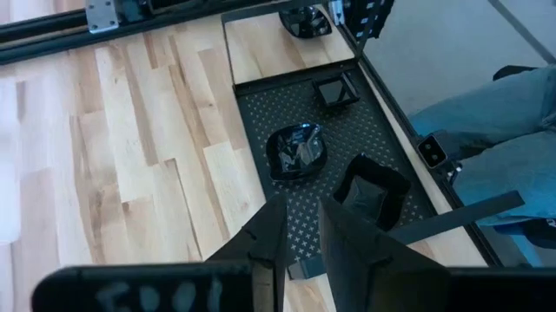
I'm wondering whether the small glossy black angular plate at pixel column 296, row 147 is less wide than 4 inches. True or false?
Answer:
true
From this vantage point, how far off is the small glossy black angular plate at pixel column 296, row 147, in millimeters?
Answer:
415 millimeters
